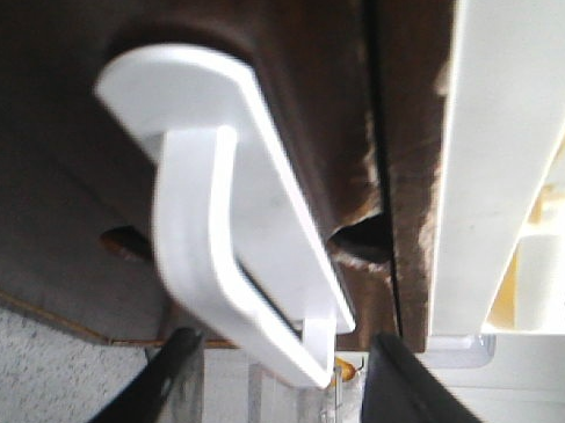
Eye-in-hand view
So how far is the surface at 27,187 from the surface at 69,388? 0.212 meters
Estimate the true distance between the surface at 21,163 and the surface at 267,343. 0.075 meters
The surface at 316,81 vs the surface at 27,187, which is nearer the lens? the surface at 316,81
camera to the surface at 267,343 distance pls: 0.148 meters
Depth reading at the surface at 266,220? 0.144 meters
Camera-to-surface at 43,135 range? 0.128 meters
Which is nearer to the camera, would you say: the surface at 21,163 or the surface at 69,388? the surface at 21,163
